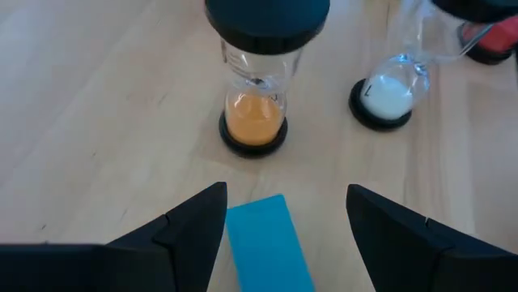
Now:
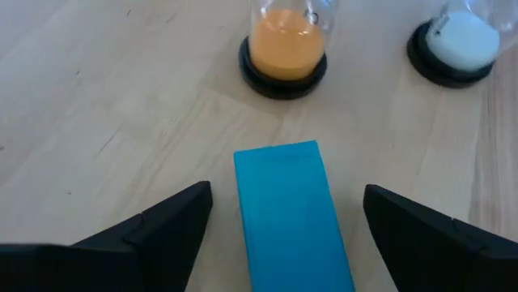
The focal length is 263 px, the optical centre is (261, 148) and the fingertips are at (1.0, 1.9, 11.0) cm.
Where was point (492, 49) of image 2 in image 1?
[407, 102]
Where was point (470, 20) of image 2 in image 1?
[389, 84]
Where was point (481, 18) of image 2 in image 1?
[398, 80]
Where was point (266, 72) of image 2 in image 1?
[241, 141]
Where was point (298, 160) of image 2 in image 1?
[270, 211]
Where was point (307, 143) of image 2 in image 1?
[276, 197]
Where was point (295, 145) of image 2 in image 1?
[267, 200]
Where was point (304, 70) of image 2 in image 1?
[270, 137]
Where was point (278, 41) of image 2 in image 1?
[247, 123]
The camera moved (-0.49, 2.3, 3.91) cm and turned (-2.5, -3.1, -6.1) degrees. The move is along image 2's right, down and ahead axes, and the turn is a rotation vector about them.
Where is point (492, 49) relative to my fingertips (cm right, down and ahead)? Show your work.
Match in image 1: (407, 102)
Lens distortion: small
Without the rotation = (407, 102) rotated by (2.5, 3.1, 6.1) degrees = (432, 106)
Shift in x = 432 - 492 = -60 px
Pixels from centre = 432 - 261 = 171 px
Depth = (focal length * move right - pixels from centre * move ahead) / shift = (263 * (-0.49) - 171 * 3.91) / (-60) = (-128.87 - 668.61) / (-60) = -797.48 / (-60) = 13.3 cm
Right of the camera: about 11.9 cm
Down from the camera: about -5.1 cm
Offset = (right, down, depth) - fingertips = (11.9, -5.1, 13.3) - (1.0, 1.9, 11.0) = (10.9, -7.0, 2.3) cm
Between the fingers? no
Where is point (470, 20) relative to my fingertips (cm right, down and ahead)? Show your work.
Match in image 1: (389, 84)
Lens distortion: small
Without the rotation = (389, 84) rotated by (2.5, 3.1, 6.1) degrees = (416, 85)
Shift in y = 85 - 20 = 65 px
Pixels from centre = 85 - 148 = -63 px
Depth = (focal length * move down - pixels from centre * move ahead) / shift = (263 * 2.3 - (-63) * 3.91) / 65 = (604.9 - (-246.33)) / 65 = 851.23 / 65 = 13.1 cm
Right of the camera: about 10.6 cm
Down from the camera: about -6.5 cm
Offset = (right, down, depth) - fingertips = (10.6, -6.5, 13.1) - (1.0, 1.9, 11.0) = (9.6, -8.4, 2.1) cm
Between the fingers? no
